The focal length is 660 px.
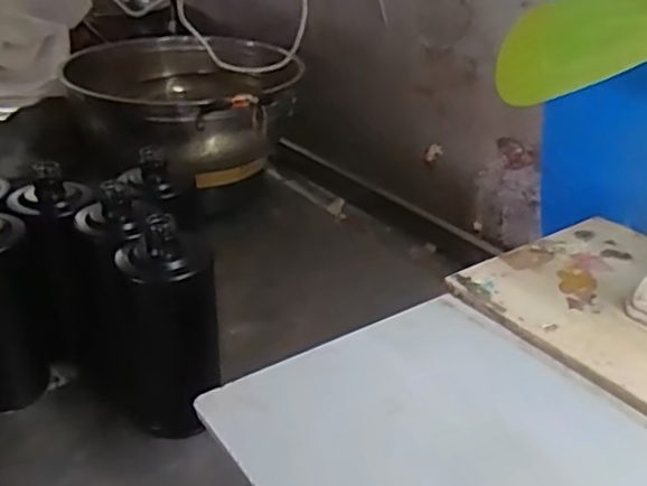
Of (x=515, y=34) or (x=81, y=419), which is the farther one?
(x=81, y=419)

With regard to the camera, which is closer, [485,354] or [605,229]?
[485,354]

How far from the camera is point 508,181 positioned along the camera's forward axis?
30.60 inches

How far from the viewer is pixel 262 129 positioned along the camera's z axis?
2.822ft

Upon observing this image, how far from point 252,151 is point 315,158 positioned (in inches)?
4.94

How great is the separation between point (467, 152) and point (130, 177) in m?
0.41

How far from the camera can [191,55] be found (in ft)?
3.50

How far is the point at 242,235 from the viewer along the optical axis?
0.92 metres

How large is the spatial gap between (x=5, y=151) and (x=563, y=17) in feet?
2.73

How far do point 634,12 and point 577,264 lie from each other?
23.8 cm

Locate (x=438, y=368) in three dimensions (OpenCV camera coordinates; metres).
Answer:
(0.082, 0.090, 0.476)

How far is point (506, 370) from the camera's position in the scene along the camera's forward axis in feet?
1.56

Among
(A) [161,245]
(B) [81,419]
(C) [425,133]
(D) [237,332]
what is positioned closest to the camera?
(A) [161,245]

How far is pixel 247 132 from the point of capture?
2.772 feet

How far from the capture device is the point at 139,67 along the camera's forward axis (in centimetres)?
104.1

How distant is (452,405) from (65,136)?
26.65 inches

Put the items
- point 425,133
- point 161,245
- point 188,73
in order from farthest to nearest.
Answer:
point 188,73
point 425,133
point 161,245

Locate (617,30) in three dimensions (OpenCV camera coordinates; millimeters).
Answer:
(195, -141, 440)

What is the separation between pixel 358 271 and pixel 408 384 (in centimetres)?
43.4

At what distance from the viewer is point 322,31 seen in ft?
3.00

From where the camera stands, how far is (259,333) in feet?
2.47

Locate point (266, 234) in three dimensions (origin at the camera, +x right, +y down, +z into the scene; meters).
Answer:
(-0.080, -0.012, 0.934)

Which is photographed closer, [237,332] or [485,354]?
[485,354]
